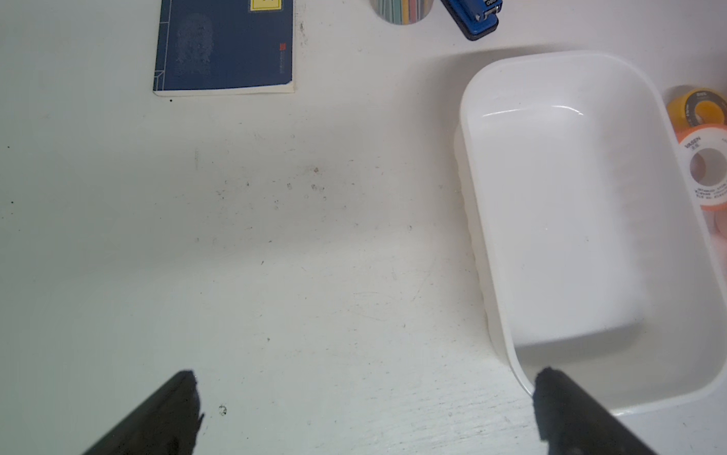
Of the spot at pixel x=589, y=373 and the spot at pixel x=596, y=454, which sits deeper in the scene? The spot at pixel x=589, y=373.
What's the camera's distance to the spot at pixel x=636, y=372? No need to be exact. Write numbers in words. Two hundred seventy millimetres.
Estimate the real-world distance between the spot at pixel x=589, y=373 and the spot at pixel x=636, y=372. No need to be exact. Write numbers in words. Thirty-three millimetres.
What is the depth value of the spot at pixel x=574, y=223? No need to be exact. Write numbers in words. Three hundred two millimetres.
What's the range from the camera to the spot at pixel x=210, y=128? No need to be exact. Write numbers in words. Three hundred eighteen millimetres.
I need to know if the spot at pixel x=280, y=383 is closer than 370 millimetres to the camera. Yes.
Tell me how far into the scene the spot at pixel x=472, y=328 sits, measured from the camera. No need to be exact. Write numbers in words. Two hundred ninety-four millimetres.
